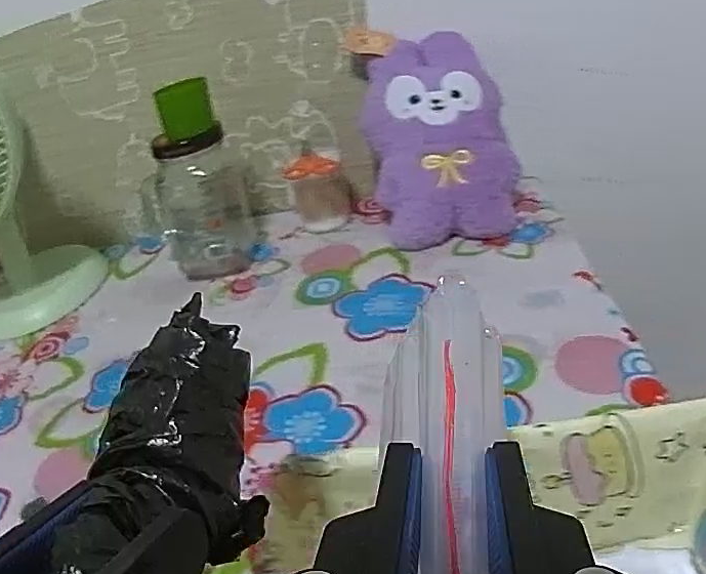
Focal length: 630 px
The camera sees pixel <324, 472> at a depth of 23.9 cm.
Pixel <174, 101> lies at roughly 53.6 cm from the camera.
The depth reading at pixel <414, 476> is 10.6 cm.
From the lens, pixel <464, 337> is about 14.2 cm away.
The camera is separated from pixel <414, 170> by 56.6 cm.
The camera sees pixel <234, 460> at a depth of 16.7 cm.
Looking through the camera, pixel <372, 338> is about 47.6 cm away.
